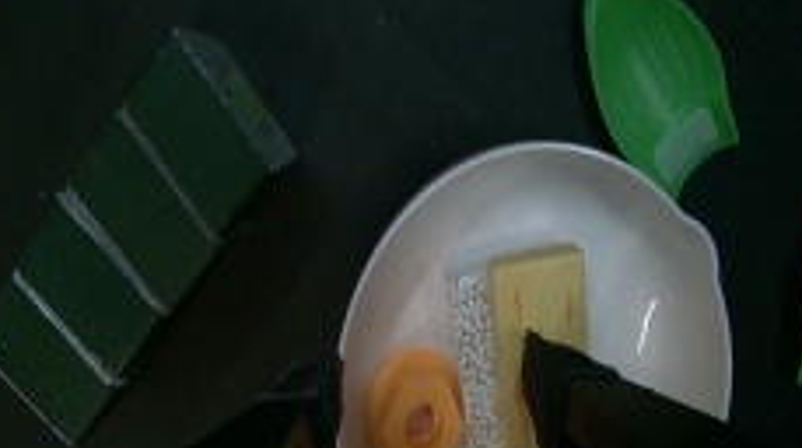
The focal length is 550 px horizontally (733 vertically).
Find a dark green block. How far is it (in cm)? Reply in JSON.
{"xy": [22, 344], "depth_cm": 15.4}
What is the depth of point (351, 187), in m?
0.19
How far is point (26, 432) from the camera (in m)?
0.22
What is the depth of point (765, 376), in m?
0.20
